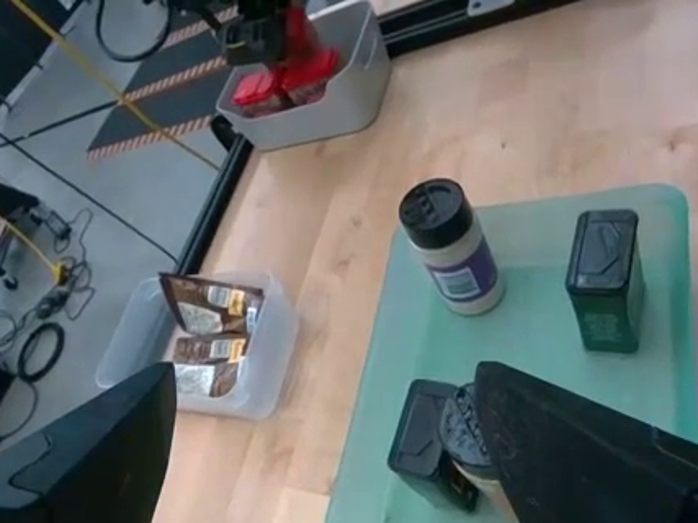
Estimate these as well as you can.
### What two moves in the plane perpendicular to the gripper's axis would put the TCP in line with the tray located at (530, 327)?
right 17.8 centimetres and down 9.6 centimetres

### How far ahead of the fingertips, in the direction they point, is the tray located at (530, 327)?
26.0 centimetres

